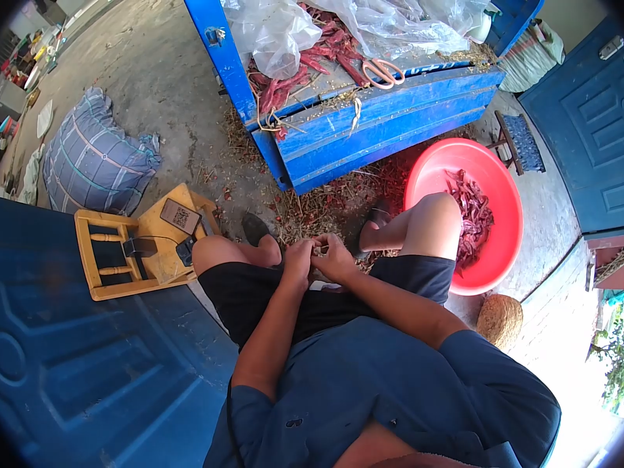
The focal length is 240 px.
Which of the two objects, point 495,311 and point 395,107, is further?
point 495,311

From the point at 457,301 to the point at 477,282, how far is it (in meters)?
0.203

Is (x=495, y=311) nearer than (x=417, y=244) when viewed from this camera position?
No

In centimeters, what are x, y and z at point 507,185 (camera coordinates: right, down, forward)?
(94.5, -23.3, 85.1)

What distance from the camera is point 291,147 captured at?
507mm

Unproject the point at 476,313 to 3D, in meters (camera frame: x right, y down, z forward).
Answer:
(0.878, 0.430, 1.008)

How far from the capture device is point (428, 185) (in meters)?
0.996

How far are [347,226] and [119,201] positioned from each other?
124.4 cm

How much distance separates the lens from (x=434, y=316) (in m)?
0.369

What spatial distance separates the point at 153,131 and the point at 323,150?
114.8 centimetres

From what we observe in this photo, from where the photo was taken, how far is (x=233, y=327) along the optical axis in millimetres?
481

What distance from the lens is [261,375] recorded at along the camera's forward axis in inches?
14.22

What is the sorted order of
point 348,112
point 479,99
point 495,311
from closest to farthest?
point 348,112, point 479,99, point 495,311

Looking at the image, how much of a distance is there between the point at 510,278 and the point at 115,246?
186.1 cm

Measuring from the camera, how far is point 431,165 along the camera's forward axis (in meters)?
1.007

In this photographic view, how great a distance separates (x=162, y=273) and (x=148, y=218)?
20.9cm

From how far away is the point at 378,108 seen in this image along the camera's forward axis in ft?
1.653

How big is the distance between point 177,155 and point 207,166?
0.682ft

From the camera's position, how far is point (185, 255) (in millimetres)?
668

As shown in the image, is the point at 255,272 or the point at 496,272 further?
the point at 496,272

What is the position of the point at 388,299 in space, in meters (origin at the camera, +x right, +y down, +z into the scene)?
(0.146, 0.125, 0.432)

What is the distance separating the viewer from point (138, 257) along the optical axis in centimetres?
69.1

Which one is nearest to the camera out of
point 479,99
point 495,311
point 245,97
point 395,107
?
point 245,97
